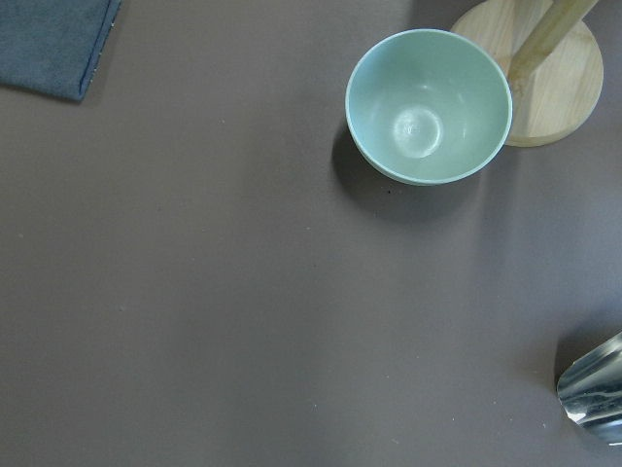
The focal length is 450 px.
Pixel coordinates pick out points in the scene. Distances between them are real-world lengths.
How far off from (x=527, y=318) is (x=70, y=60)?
1.582ft

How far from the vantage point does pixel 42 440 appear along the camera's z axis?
379 millimetres

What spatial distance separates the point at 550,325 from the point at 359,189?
0.202 metres

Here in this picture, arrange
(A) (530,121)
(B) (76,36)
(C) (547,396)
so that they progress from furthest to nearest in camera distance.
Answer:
1. (B) (76,36)
2. (A) (530,121)
3. (C) (547,396)

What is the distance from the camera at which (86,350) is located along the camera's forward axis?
391 mm

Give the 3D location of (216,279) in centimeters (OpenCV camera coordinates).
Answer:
(-8.5, 4.2, 39.9)

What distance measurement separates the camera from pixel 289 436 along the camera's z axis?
375 millimetres

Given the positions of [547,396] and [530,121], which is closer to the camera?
[547,396]

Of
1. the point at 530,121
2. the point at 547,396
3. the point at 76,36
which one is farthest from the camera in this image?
the point at 76,36

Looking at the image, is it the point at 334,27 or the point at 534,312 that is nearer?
the point at 534,312

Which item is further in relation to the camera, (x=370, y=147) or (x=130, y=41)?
(x=130, y=41)

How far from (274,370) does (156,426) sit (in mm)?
109

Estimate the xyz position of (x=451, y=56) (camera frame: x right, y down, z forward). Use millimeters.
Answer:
(119, -150, 385)

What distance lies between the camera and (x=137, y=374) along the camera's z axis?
0.387 metres

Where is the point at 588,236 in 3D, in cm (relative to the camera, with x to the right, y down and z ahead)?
(24.4, 0.4, 39.7)

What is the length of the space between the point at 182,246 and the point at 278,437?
7.24 inches

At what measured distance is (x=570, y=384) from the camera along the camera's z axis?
0.364 m

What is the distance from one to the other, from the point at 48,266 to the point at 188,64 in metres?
0.228

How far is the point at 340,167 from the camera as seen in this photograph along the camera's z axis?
41.4 cm

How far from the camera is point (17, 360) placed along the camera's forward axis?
391mm

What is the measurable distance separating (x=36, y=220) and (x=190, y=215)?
0.467 ft

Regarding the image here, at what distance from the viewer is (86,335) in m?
0.393

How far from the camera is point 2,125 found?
16.90 inches
